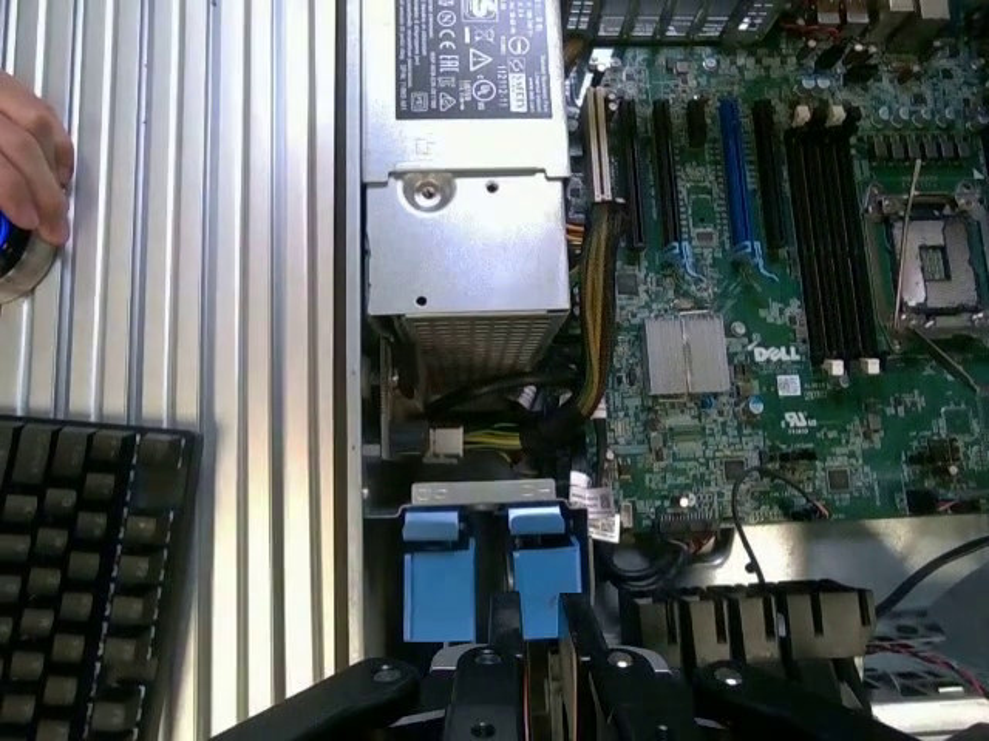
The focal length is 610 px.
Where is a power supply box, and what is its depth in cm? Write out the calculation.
Position in the image: (465, 115)
Opposite edges: (365, 194), (563, 192)
Size in the image = √((563 - 365)² + (194 - 192)²) = 198 px
Physical size ≈ 6.2 cm
Depth = focal length · physical size / size in the image = 610 · 6.2 / 198 = 19.1 cm
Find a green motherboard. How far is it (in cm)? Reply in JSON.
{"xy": [887, 440], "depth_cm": 33.1}
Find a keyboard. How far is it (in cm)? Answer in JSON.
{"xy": [95, 494], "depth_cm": 29.5}
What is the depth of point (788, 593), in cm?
24.8
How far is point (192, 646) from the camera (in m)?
0.322
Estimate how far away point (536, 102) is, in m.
0.194
